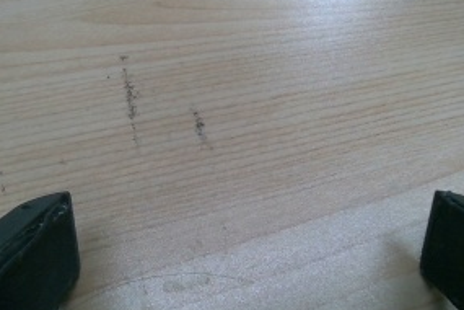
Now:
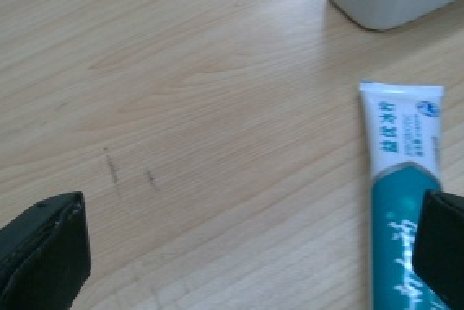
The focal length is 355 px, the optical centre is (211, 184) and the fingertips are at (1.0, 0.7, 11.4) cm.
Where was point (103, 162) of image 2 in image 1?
[115, 79]
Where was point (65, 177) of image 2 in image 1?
[42, 89]
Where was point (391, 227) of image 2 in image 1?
out of view
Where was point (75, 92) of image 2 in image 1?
out of view
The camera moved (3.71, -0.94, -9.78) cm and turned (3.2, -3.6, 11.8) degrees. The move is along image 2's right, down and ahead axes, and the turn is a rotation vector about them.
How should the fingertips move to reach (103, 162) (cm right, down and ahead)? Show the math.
Match in image 1: (115, 79)
Lens distortion: small
Without the rotation = (115, 79) rotated by (-3.2, 3.6, -11.8) degrees = (123, 120)
Disparity in y = 120 - 162 = -42 px
Pixels from centre = 120 - 184 = -64 px
Depth = (focal length * move down - pixels from centre * move ahead) / disparity = (355 * (-0.94) - (-64) * (-9.78)) / (-42) = (-333.7 - 625.92) / (-42) = -959.62 / (-42) = 22.8 cm
Right of the camera = (x - centre x) * depth / focal length = (103 - 211) * 22.8 / 355 = -6.9 cm
Down from the camera = (y - centre y) * depth / focal length = (162 - 184) * 22.8 / 355 = -1.4 cm
Offset = (right, down, depth) - fingertips = (-6.9, -1.4, 22.8) - (1.0, 0.7, 11.4) = (-7.9, -2.1, 11.4) cm
Between the fingers? no
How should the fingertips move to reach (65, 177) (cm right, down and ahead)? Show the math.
Match in image 1: (42, 89)
Lens distortion: small
Without the rotation = (42, 89) rotated by (-3.2, 3.6, -11.8) degrees = (57, 145)
Disparity in y = 145 - 177 = -32 px
Pixels from centre = 145 - 184 = -39 px
Depth = (focal length * move down - pixels from centre * move ahead) / disparity = (355 * (-0.94) - (-39) * (-9.78)) / (-32) = (-333.7 - 381.42) / (-32) = -715.12 / (-32) = 22.3 cm
Right of the camera = (x - centre x) * depth / focal length = (65 - 211) * 22.3 / 355 = -9.2 cm
Down from the camera = (y - centre y) * depth / focal length = (177 - 184) * 22.3 / 355 = -0.4 cm
Offset = (right, down, depth) - fingertips = (-9.2, -0.4, 22.3) - (1.0, 0.7, 11.4) = (-10.2, -1.1, 10.9) cm
Between the fingers? no
